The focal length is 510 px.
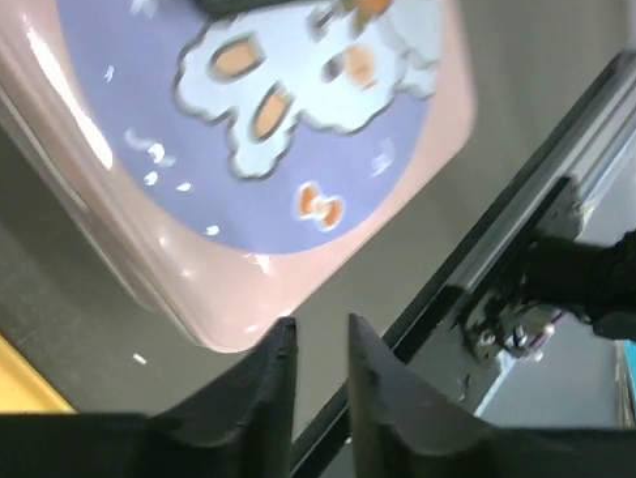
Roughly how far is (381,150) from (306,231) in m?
0.05

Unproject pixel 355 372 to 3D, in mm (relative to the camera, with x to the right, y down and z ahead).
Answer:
(8, 28, 104)

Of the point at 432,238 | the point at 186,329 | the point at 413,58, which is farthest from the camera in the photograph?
the point at 432,238

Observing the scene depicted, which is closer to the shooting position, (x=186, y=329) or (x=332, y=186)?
(x=186, y=329)

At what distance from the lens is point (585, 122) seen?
0.50 m

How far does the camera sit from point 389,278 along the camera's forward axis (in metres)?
0.34

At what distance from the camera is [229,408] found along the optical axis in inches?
3.20

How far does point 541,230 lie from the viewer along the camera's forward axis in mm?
461

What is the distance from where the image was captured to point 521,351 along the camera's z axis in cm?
47.9

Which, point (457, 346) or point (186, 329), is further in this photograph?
point (457, 346)

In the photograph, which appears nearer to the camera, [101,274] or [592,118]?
[101,274]

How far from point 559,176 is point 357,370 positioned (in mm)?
449

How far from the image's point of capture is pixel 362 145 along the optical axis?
0.22 meters

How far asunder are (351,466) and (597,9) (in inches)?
18.05

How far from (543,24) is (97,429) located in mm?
472

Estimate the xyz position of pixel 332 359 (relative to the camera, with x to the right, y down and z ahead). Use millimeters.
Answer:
(9, 76, 316)

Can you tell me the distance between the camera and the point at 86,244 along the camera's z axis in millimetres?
205

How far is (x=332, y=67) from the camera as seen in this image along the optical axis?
0.20 m

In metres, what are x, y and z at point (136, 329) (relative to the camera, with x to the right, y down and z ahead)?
(-0.081, 0.041, 0.225)

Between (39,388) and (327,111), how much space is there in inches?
6.21

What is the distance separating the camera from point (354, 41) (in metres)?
0.20

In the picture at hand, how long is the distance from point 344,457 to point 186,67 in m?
0.28

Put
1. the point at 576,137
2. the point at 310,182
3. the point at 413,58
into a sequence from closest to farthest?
the point at 310,182 → the point at 413,58 → the point at 576,137
